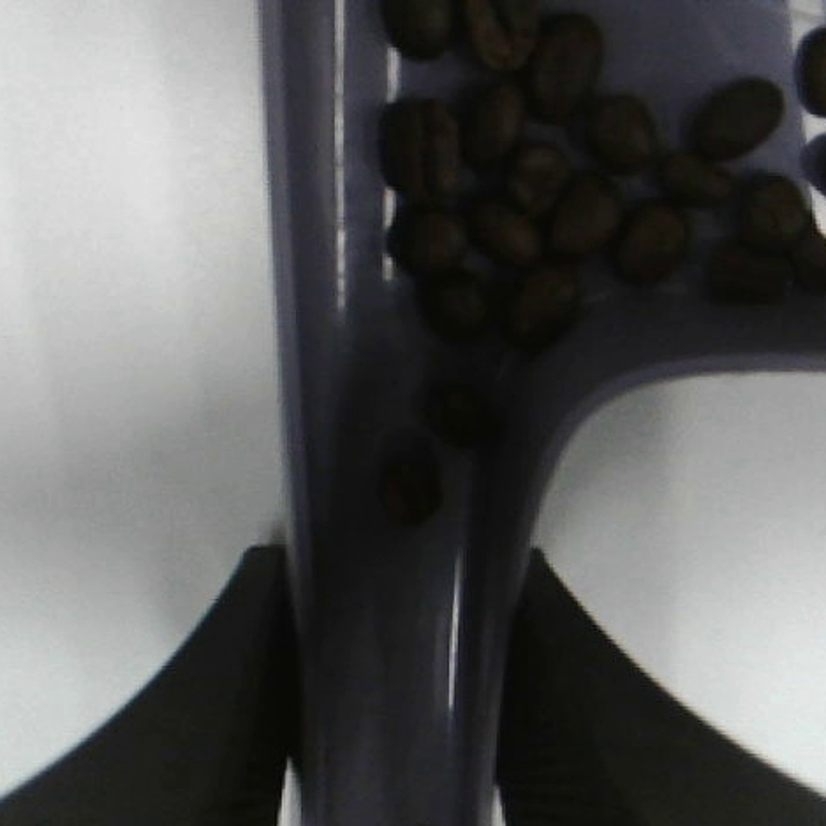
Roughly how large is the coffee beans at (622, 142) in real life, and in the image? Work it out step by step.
Physical size ≈ 1.1 cm
Endpoints: (613, 94), (629, 175)
Size in the image = √((629 − 613)² + (175 − 94)²) = 83 px
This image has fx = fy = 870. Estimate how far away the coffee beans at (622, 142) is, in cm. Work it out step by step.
Distance = focal length × physical size / size in the image = 870 × 1.1 / 83 = 11.5 cm
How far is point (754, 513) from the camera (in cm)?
13.3
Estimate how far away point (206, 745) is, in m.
0.073
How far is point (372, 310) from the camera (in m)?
0.124
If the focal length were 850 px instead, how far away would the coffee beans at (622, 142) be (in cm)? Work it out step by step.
Distance = focal length × physical size / size in the image = 850 × 1.1 / 83 = 11.3 cm
